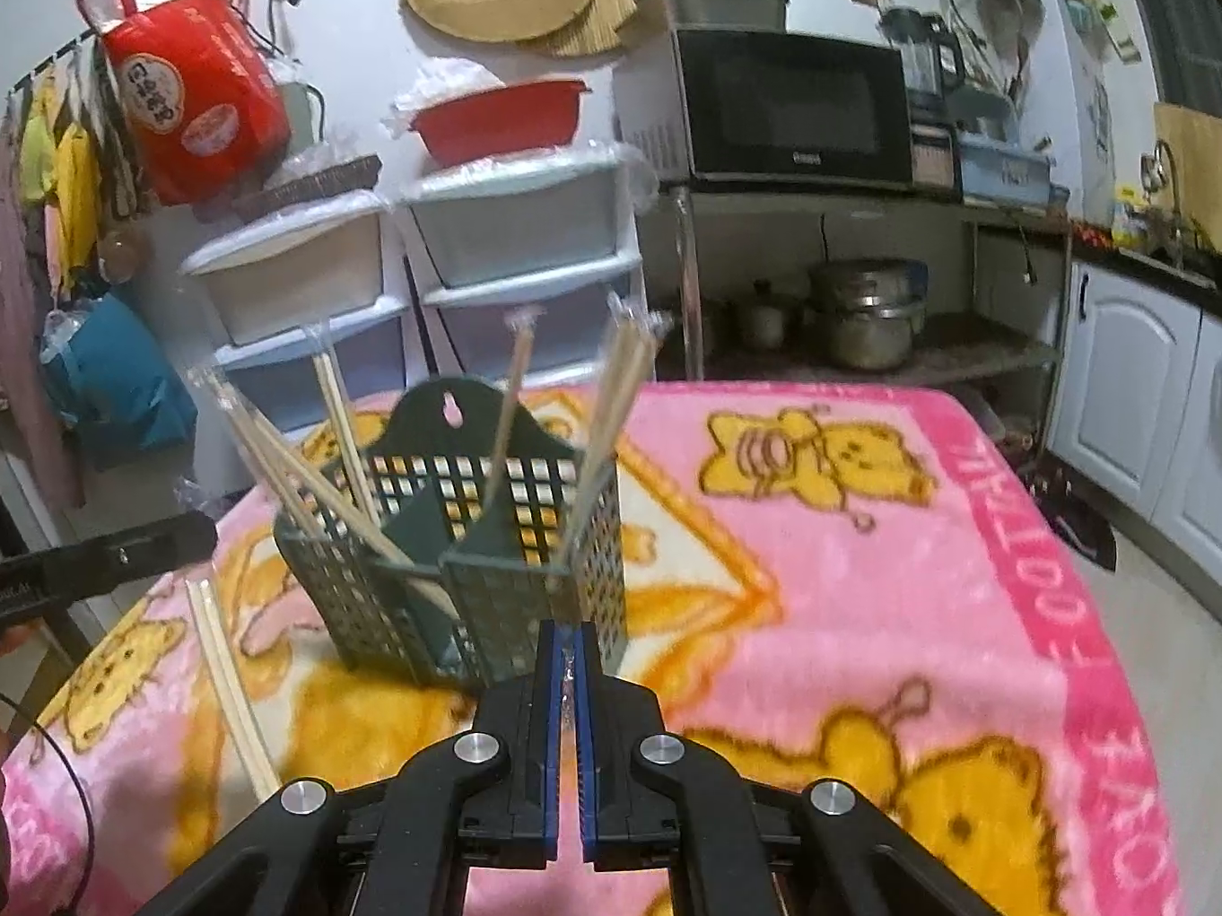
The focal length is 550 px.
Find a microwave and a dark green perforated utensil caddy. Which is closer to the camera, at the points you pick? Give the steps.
Microwave: pixel (722, 109), depth ≈ 64.5 cm
Dark green perforated utensil caddy: pixel (423, 477), depth ≈ 31.1 cm
Compare the depths: 31.1 < 64.5
Closer to the camera: dark green perforated utensil caddy
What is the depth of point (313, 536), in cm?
27.0
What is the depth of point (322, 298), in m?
0.740
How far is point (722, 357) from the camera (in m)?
1.067
